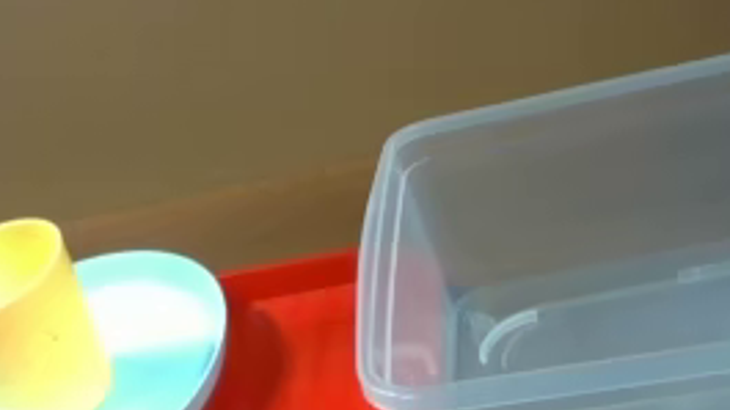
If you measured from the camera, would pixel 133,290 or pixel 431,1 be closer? Pixel 133,290.
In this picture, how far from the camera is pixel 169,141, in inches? 25.3 inches.
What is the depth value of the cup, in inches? 14.7 inches.
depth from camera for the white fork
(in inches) Not in view.
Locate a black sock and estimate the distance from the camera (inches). Not in view.
